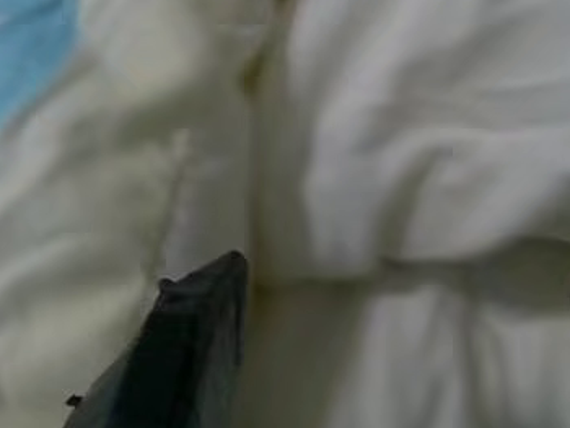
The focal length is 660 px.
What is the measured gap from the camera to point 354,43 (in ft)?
0.60

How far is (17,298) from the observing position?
0.489ft

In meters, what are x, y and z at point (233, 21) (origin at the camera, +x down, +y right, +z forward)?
(-0.055, -0.014, 0.190)

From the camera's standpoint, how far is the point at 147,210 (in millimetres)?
165

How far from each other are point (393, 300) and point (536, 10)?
0.10 meters

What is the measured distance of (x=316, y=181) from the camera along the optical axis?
0.630ft

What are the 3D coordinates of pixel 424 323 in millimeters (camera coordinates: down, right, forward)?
(33, 43, 202)

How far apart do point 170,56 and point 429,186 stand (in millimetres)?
78

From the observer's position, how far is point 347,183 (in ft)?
0.62

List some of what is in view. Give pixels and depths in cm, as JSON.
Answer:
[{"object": "fabric", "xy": [447, 142], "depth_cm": 17.5}]

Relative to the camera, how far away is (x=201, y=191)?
17.8 centimetres

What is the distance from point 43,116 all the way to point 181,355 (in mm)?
109

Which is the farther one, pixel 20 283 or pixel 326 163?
pixel 326 163

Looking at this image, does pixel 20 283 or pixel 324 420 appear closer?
pixel 20 283

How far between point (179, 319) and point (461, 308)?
13.2cm

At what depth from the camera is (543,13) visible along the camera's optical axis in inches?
5.95

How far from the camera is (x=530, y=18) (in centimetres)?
15.3
